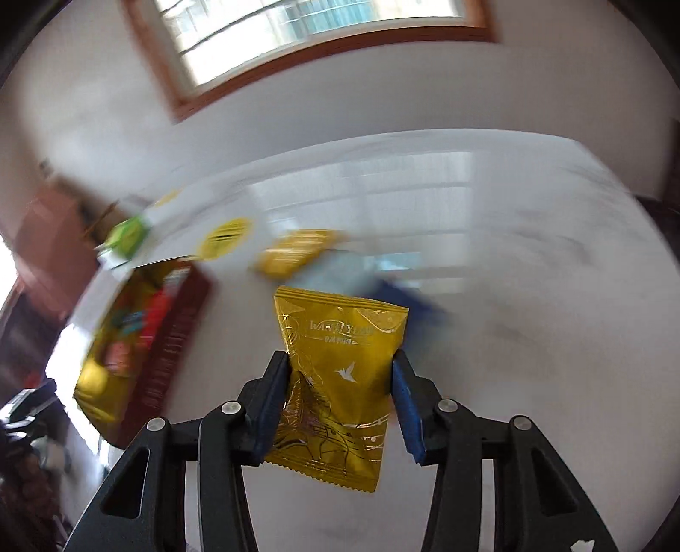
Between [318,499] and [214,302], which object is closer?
[318,499]

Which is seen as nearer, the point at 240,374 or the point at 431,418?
the point at 431,418

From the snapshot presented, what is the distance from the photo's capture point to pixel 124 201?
1448 millimetres

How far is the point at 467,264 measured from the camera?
0.742 ft

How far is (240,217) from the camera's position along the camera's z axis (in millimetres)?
411

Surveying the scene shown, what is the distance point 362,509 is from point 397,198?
1.077ft

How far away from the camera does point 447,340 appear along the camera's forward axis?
184 millimetres

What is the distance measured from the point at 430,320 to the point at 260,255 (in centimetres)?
23.0

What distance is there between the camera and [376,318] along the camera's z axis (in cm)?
10.8

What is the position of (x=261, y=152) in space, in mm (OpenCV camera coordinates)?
(-382, -606, 1147)

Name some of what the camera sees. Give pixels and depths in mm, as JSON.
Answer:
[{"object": "round yellow sticker", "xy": [224, 238], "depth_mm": 382}, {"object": "gold foil snack packet", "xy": [337, 375], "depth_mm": 101}]

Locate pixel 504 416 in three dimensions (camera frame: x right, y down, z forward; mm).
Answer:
(111, 93, 133)

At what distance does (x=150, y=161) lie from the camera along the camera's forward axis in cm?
119.2

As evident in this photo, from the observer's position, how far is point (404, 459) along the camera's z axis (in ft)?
0.45

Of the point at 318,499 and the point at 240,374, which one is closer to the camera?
the point at 318,499

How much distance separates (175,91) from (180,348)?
4.628ft

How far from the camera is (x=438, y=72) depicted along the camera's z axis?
2.484 feet
